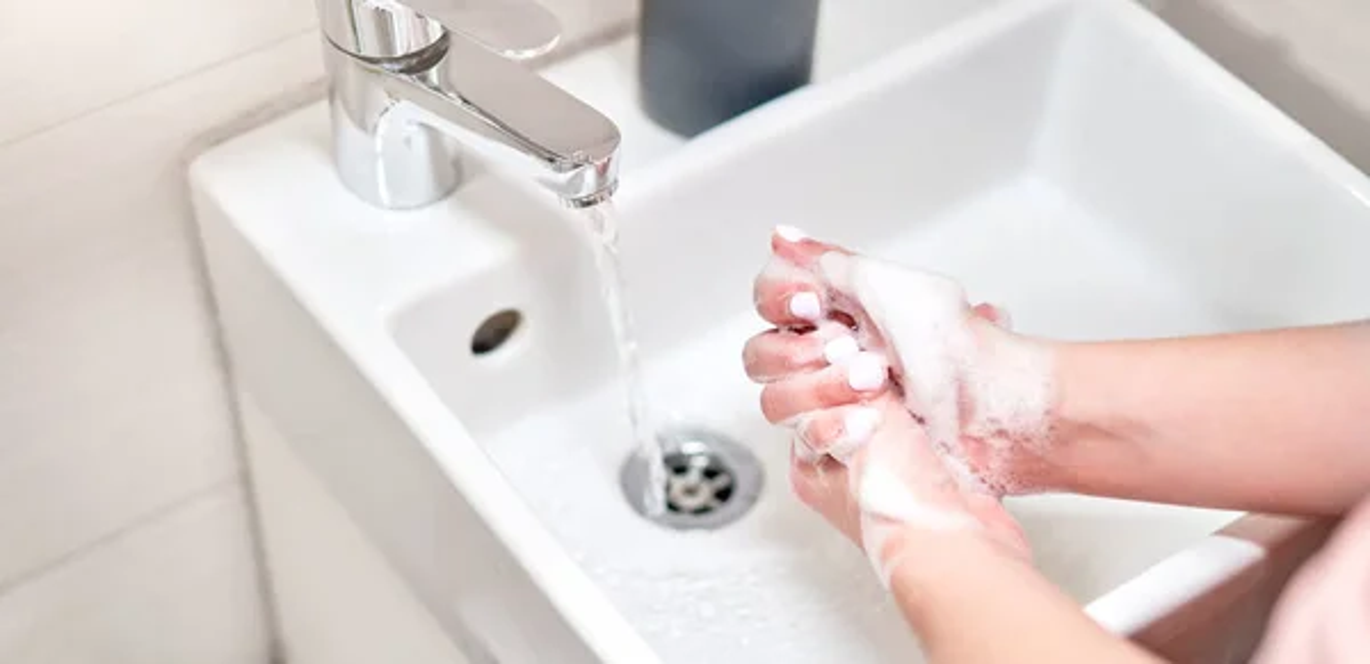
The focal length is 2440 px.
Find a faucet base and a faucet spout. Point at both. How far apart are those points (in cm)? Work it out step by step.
Faucet base: pixel (384, 140), depth ≈ 108.2 cm
Faucet spout: pixel (514, 122), depth ≈ 101.3 cm
Gap in the image plane ≈ 6.2 cm
Depth gap = 108.2 - 101.3 = 6.9 cm
Total distance = √(gap in the image plane² + depth gap²) = √(6.2² + 6.9²) = 9.3 cm
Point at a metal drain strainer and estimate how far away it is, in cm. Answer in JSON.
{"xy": [697, 480], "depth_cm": 118.7}
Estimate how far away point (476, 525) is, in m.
1.008
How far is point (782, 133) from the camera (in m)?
1.163
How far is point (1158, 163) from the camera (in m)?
1.239
